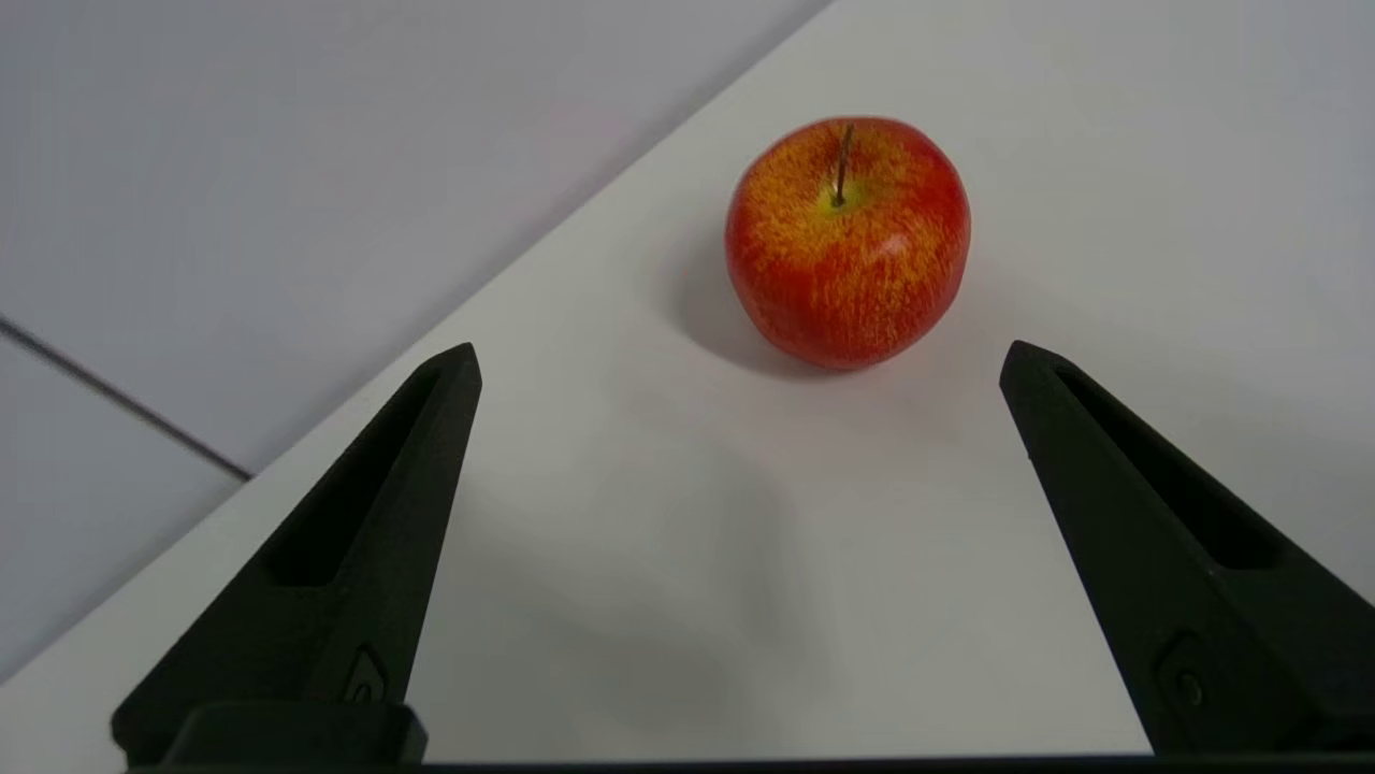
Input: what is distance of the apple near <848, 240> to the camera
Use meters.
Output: Around 0.203 meters.
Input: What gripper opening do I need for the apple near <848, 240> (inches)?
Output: Around 3.0 inches across.
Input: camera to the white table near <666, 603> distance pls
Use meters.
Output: Estimated at 0.220 meters.
